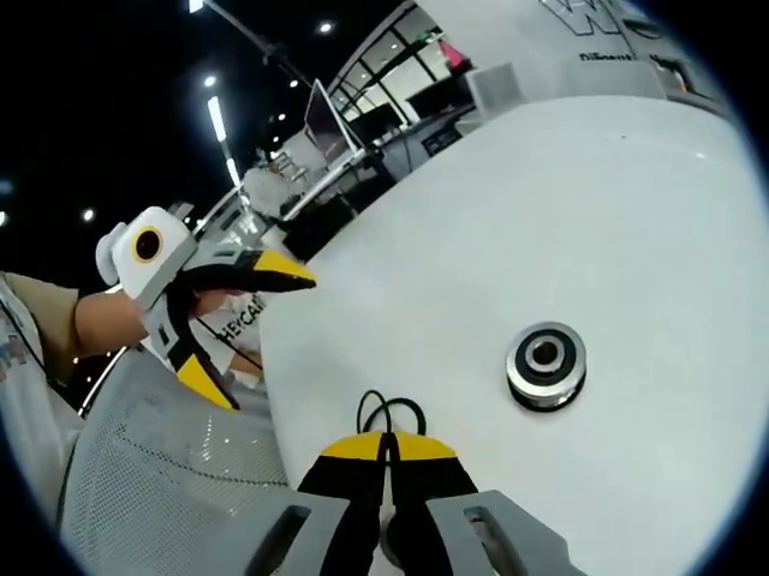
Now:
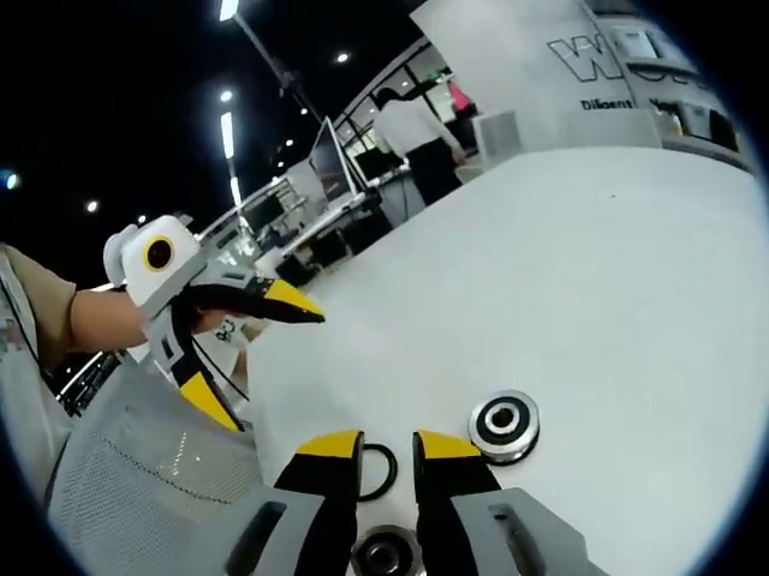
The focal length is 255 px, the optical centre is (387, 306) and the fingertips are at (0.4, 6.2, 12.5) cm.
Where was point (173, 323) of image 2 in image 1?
[169, 310]
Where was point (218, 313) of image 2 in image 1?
[215, 294]
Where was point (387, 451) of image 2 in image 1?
[414, 405]
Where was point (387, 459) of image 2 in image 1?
[415, 413]
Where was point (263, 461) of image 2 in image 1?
[278, 432]
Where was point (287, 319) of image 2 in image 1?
[280, 289]
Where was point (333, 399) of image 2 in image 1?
[340, 359]
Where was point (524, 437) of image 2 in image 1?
[570, 377]
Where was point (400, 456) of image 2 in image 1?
[428, 410]
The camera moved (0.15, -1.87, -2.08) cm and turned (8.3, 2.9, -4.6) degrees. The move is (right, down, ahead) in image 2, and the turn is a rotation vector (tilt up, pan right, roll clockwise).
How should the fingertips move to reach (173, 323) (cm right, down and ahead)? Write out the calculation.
Match in image 1: (169, 310)
Lens distortion: too large to triangulate
Estimated depth ≈ 14.5 cm
Right of the camera ≈ -16.4 cm
Down from the camera ≈ 1.3 cm
From the fingertips = (right, down, depth) - fingertips = (-16.4, 1.3, 14.5) - (0.4, 6.2, 12.5) = (-16.8, -4.9, 2.0) cm
Would the fingertips close on that exact spot? no
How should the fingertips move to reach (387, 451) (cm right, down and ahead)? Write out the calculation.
Match in image 1: (414, 405)
Lens distortion: too large to triangulate
Estimated depth ≈ 15.5 cm
Right of the camera ≈ 0.0 cm
Down from the camera ≈ 10.0 cm
From the fingertips = (right, down, depth) - fingertips = (0.0, 10.0, 15.5) - (0.4, 6.2, 12.5) = (-0.4, 3.8, 3.0) cm
Would the fingertips close on that exact spot? no
